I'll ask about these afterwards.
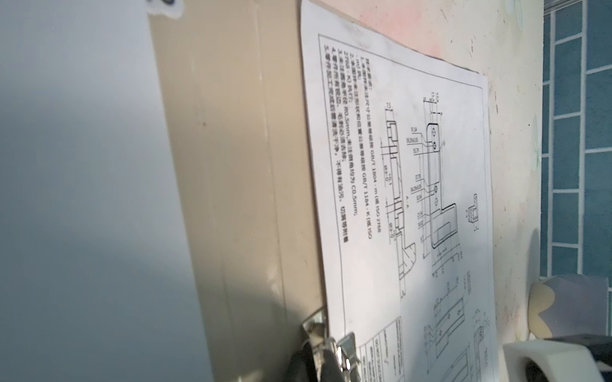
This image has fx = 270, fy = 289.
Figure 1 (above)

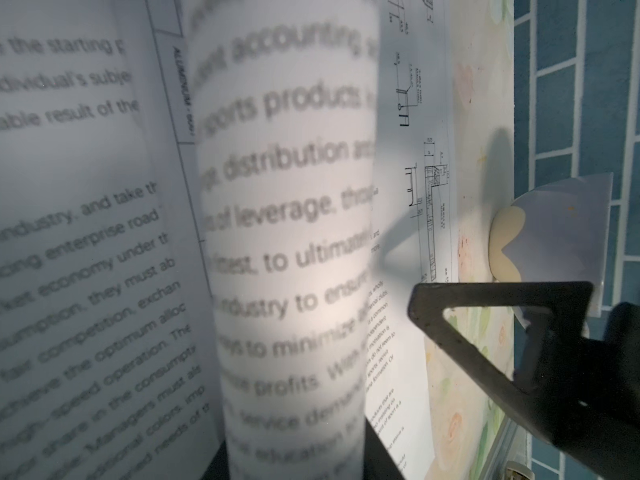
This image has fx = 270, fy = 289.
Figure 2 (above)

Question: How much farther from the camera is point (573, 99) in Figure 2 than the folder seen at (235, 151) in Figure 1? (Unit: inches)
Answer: 11.0 in

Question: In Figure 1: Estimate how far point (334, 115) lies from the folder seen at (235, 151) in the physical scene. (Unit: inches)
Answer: 1.8 in

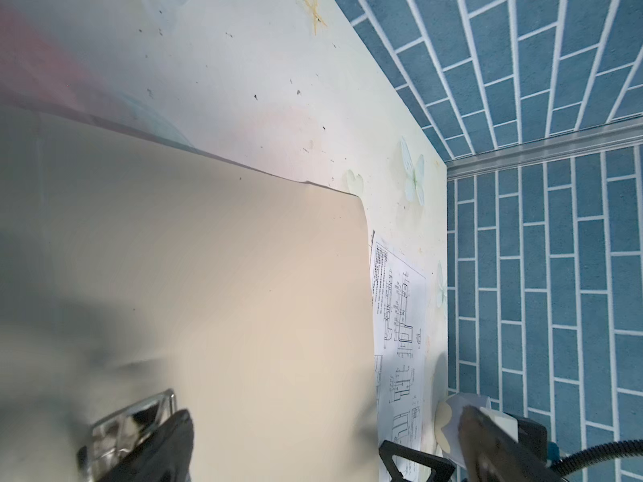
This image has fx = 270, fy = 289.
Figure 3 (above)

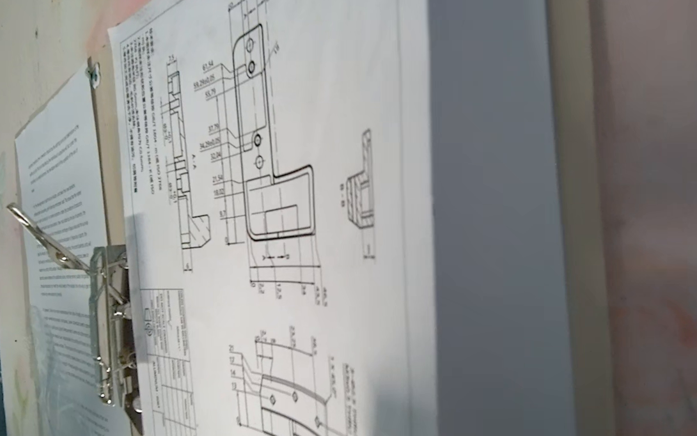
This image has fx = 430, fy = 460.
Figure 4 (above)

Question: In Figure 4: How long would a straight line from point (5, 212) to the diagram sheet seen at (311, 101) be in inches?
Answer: 19.3 in

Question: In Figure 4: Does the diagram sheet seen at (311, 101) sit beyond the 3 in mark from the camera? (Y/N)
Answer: Y

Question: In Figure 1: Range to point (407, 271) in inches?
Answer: 5.7 in

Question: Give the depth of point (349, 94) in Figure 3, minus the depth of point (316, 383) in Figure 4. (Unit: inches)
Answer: 5.7 in

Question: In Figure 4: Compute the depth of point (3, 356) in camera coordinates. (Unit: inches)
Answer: 20.7 in

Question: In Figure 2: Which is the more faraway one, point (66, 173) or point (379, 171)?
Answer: point (379, 171)

